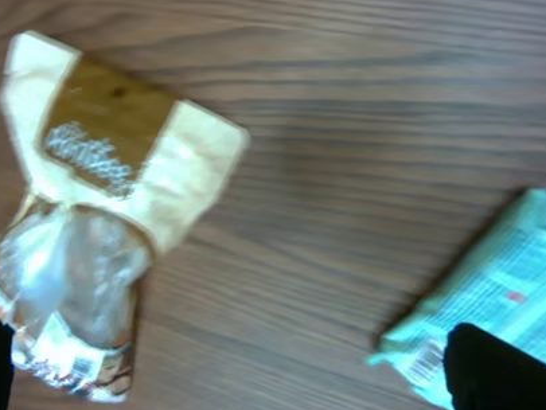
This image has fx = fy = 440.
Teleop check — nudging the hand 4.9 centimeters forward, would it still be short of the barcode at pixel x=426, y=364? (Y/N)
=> Y
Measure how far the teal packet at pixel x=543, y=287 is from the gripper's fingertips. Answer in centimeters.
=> It's 16.9 centimeters.
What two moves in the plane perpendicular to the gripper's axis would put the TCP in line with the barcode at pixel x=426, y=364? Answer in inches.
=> In the end effector's frame, pointing the fingers straight at the barcode at pixel x=426, y=364 calls for a shift of 3.8 inches right and 4.3 inches down.
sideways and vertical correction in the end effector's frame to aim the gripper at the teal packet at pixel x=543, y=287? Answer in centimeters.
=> Move the gripper 13.6 centimeters right and 5.2 centimeters down.
